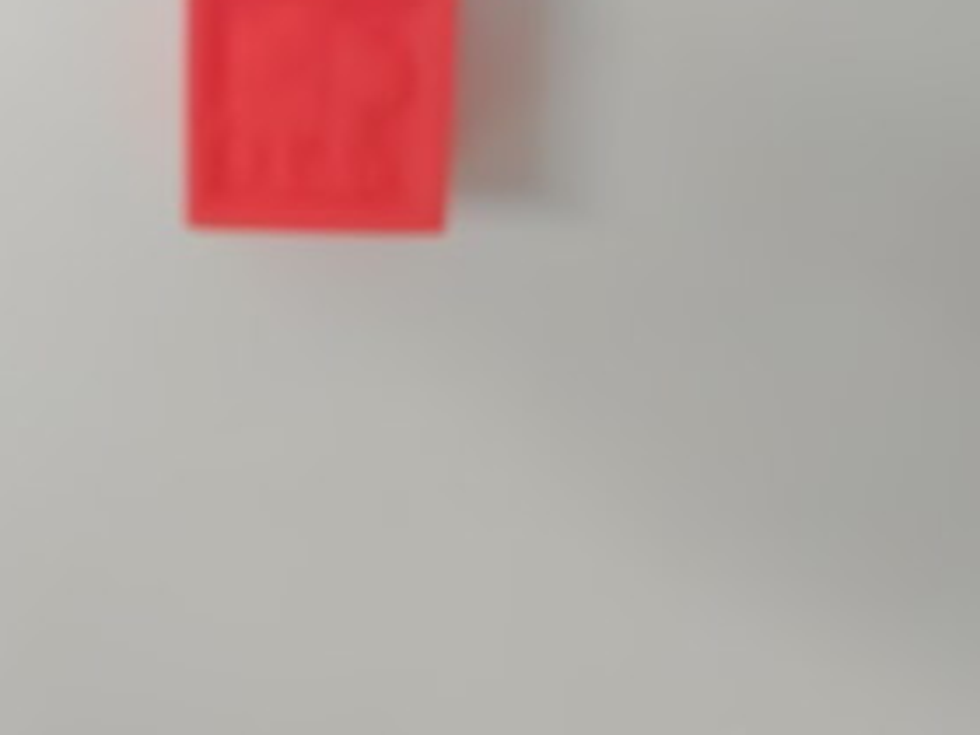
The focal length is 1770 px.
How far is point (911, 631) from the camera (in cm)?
44.2
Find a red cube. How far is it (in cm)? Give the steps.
Position in the image: (320, 43)
Edge pixels: (190, 85), (453, 85)
Span in the image = 453 - 190 = 263 px
Real span ≈ 5.3 cm
Distance from the camera = focal length * real span / span in the image = 1770 * 5.3 / 263 = 35.7 cm
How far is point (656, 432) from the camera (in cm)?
42.8
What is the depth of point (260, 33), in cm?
35.2
